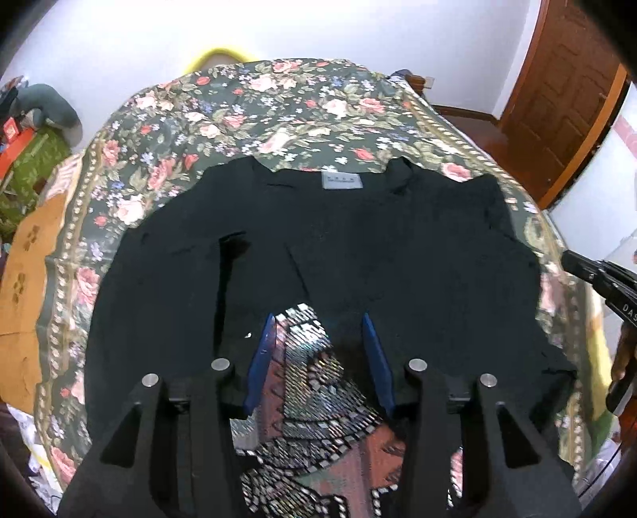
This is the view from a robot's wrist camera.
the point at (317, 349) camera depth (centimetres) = 12.2
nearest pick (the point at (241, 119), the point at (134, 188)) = point at (134, 188)
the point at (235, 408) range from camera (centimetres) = 6.1
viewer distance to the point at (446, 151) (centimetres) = 25.6
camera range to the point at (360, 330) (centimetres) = 12.4
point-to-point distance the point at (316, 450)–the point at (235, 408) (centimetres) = 6.8
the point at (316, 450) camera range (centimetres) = 9.7
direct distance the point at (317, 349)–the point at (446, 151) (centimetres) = 27.6
